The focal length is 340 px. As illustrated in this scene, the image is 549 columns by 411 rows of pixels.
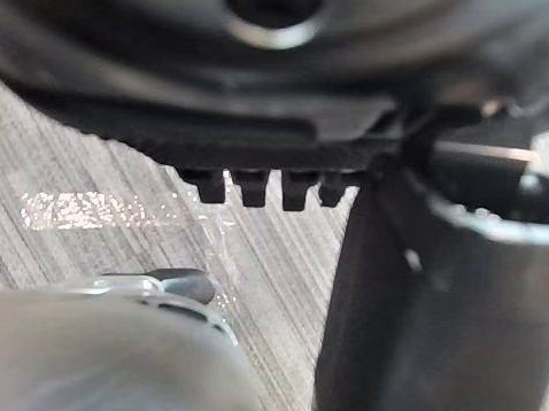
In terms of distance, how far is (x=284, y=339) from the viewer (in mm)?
601

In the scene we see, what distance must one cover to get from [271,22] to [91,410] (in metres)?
0.134

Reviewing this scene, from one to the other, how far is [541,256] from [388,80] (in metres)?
0.029

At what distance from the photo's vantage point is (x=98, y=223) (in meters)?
0.563

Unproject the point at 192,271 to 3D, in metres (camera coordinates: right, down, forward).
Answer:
(-0.139, 0.112, 0.567)

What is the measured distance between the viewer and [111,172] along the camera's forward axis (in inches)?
22.40

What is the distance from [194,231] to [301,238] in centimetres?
18.8

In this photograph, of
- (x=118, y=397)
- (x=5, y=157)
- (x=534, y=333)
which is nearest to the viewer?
(x=534, y=333)

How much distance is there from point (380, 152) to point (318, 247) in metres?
0.576

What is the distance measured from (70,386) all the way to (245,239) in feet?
1.538

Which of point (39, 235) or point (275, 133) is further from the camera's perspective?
point (39, 235)

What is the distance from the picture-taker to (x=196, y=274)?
56.7cm

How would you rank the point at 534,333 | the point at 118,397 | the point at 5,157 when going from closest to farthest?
the point at 534,333 → the point at 118,397 → the point at 5,157

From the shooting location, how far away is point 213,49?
0.139 ft

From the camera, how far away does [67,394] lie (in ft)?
0.383

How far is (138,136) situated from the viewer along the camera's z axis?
55 mm

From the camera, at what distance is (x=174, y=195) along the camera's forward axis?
578 mm

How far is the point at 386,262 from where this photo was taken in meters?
0.050

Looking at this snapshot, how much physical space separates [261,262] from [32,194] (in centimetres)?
38.6

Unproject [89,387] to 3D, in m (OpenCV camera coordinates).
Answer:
(-0.072, 0.070, 0.126)

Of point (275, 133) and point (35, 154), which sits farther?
point (35, 154)

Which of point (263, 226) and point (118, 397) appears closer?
point (118, 397)

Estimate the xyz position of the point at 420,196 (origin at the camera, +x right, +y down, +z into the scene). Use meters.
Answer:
(0.020, -0.001, 0.048)
